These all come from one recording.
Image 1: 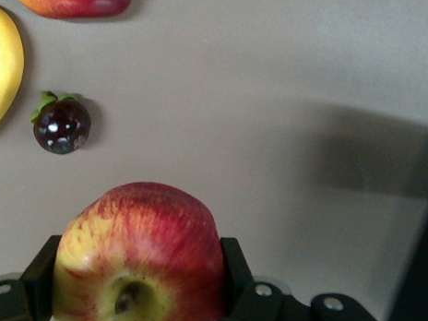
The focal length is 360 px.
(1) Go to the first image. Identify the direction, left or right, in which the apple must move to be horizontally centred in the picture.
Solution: right
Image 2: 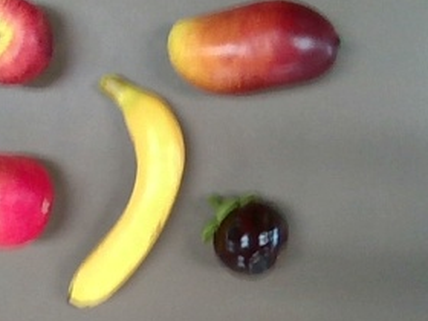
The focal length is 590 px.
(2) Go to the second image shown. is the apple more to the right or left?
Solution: left
